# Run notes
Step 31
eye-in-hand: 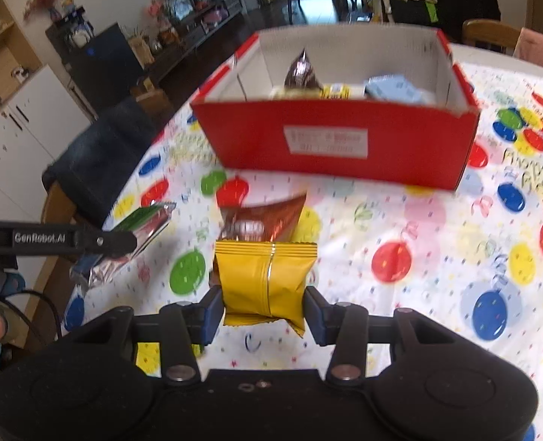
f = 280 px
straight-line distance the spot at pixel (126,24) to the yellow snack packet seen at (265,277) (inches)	123.2
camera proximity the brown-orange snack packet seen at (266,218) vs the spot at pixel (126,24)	brown-orange snack packet seen at (266,218)
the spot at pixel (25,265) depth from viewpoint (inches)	50.1
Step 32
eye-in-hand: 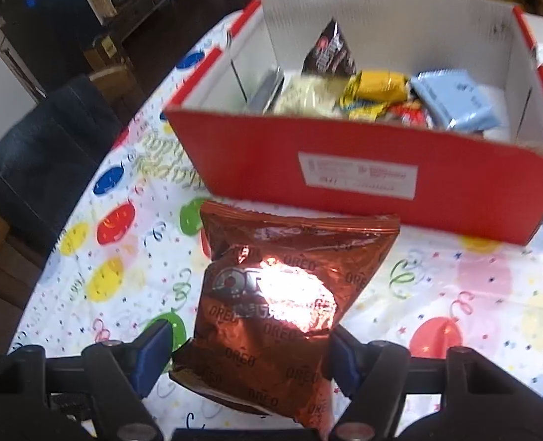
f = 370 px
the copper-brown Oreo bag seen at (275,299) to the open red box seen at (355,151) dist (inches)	5.2
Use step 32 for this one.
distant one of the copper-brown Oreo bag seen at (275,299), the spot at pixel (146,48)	spot at pixel (146,48)
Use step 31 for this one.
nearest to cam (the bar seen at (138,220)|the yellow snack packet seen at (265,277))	yellow snack packet
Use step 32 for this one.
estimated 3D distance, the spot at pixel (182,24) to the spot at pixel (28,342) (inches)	106.1
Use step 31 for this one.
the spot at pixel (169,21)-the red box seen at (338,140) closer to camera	red box seen at (338,140)
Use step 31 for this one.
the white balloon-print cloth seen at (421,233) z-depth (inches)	9.4
